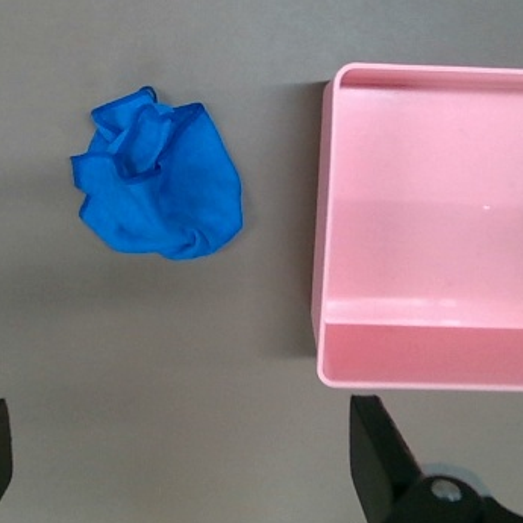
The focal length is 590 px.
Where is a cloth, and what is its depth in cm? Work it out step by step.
Location: (156, 173)
Endpoints: (118, 100), (186, 258)
Span in pixels = √((186 − 118)² + (258 − 100)²) = 172 px
Real span ≈ 14.9 cm
Distance from the camera = focal length × real span ÷ span in pixels = 590 × 14.9 ÷ 172 = 51.1 cm
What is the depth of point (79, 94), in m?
0.512
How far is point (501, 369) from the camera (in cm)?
46.7
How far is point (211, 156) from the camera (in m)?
0.503
